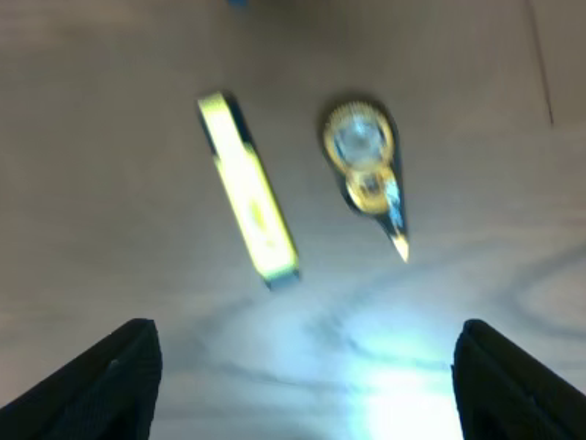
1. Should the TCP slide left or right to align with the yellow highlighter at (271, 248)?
left
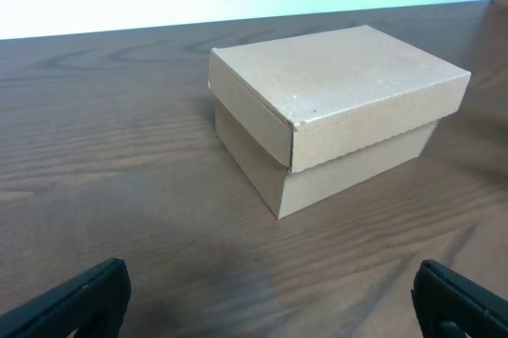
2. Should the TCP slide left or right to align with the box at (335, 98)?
right
